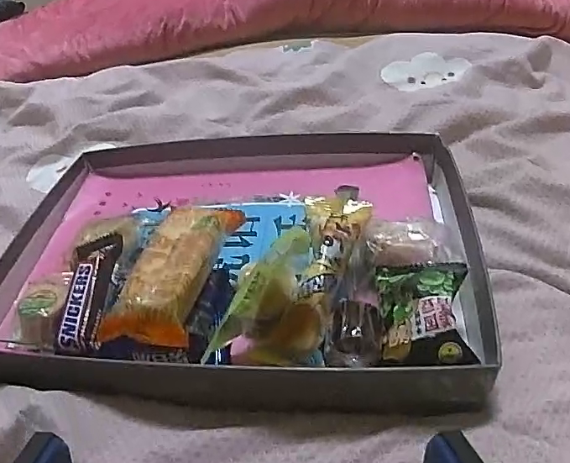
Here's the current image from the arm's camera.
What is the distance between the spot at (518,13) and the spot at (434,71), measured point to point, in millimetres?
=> 319 mm.
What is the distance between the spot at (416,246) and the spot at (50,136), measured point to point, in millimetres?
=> 424 mm.
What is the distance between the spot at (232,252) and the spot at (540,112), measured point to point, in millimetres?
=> 304 mm.
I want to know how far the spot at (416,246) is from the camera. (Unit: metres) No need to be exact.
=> 0.27 m.
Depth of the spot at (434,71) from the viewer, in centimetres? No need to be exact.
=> 53 cm.
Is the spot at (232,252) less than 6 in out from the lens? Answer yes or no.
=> No.
